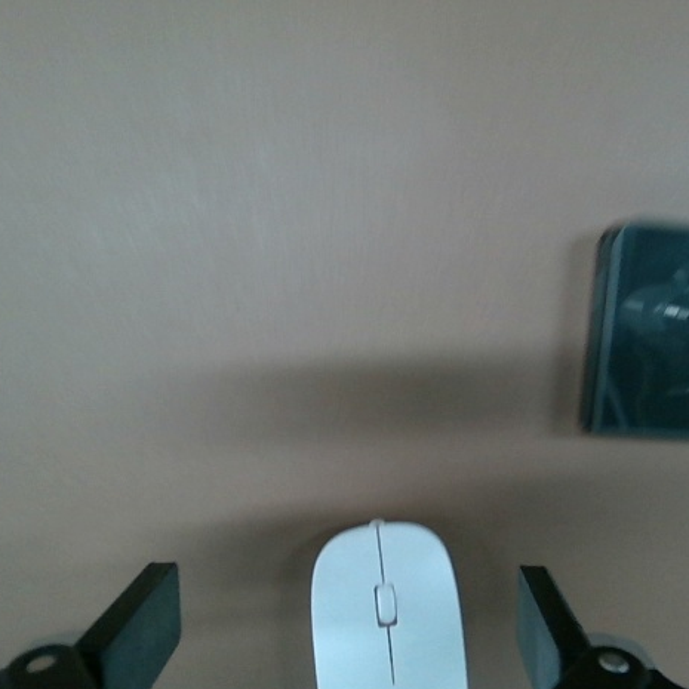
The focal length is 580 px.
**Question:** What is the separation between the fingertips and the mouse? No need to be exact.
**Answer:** The Euclidean distance from the gripper fingertips to the mouse is 72 millimetres.

